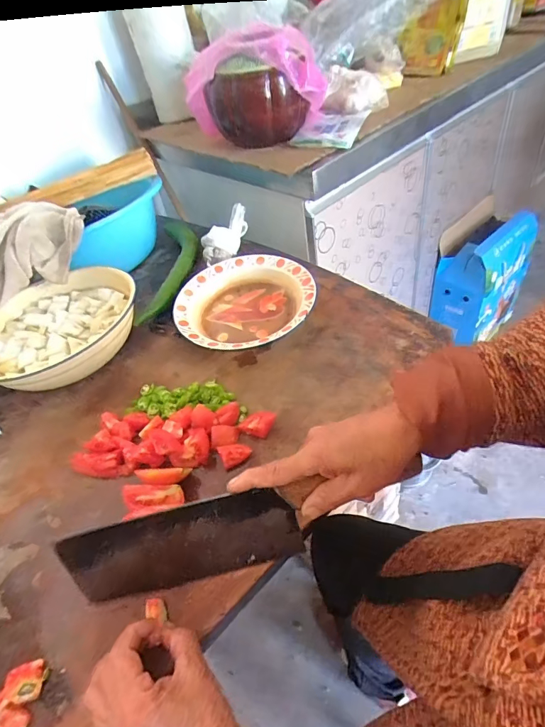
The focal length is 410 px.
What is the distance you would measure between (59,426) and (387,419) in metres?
0.420

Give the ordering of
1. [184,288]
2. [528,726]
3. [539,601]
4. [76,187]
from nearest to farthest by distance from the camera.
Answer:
1. [528,726]
2. [539,601]
3. [184,288]
4. [76,187]

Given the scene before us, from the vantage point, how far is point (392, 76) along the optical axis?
86.3cm

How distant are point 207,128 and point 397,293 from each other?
2.079 ft

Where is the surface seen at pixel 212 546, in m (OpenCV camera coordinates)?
(-0.054, 0.165, 0.368)

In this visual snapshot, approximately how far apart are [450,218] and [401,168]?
1.276ft

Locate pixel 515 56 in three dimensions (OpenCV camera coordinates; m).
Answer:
(0.599, -0.757, 1.002)

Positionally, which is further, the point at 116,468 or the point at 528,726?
the point at 116,468

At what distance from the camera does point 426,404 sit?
0.312m

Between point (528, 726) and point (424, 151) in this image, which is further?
point (424, 151)

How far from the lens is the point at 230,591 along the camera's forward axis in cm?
37.6

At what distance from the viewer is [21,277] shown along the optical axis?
614 mm

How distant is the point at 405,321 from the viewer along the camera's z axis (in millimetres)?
574

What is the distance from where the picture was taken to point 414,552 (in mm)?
515

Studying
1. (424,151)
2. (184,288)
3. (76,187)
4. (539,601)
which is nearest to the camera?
(539,601)

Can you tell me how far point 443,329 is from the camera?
0.563 m

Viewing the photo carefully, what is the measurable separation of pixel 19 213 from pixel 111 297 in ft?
0.638

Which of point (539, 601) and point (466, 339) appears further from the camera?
point (466, 339)

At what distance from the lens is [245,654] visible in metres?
0.856

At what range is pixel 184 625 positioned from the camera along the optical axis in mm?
357

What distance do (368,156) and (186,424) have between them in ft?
1.930

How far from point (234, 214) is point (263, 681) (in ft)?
3.011

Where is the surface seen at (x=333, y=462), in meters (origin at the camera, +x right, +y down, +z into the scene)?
(0.047, 0.076, 0.313)
